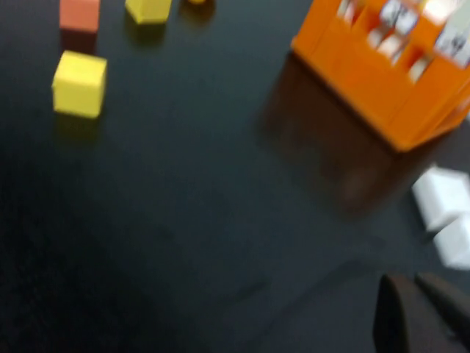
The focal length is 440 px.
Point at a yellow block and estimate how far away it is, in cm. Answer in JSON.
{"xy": [78, 84], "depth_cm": 35.4}
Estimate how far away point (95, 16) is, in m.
0.453
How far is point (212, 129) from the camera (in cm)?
41.7
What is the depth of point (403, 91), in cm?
48.0
